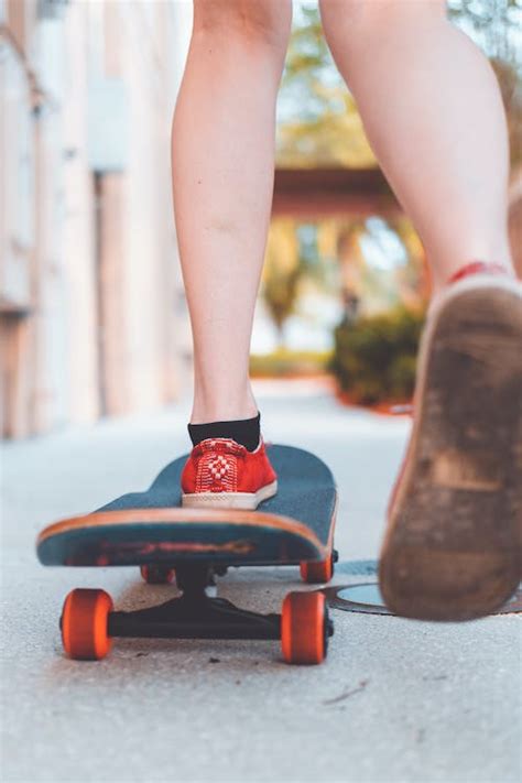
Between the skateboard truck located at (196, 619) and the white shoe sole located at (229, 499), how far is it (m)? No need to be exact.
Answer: 0.1 meters
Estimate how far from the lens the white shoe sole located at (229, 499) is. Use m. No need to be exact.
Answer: 1.4 meters
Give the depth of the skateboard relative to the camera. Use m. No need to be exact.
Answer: 1.3 meters
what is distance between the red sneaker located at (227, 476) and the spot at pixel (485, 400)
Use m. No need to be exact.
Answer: 0.3 meters
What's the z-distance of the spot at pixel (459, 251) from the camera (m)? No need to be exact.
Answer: 1.2 meters
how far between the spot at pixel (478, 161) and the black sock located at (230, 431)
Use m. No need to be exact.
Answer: 0.3 meters
